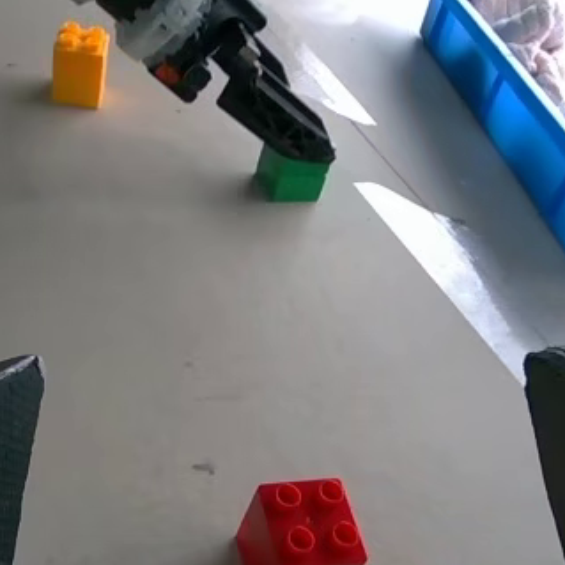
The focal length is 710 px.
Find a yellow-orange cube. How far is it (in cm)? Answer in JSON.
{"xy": [80, 61], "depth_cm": 40.3}
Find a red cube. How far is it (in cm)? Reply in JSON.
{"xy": [303, 542], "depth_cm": 21.6}
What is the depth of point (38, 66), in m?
0.450
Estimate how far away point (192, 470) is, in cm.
26.5
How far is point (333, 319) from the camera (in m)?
0.338
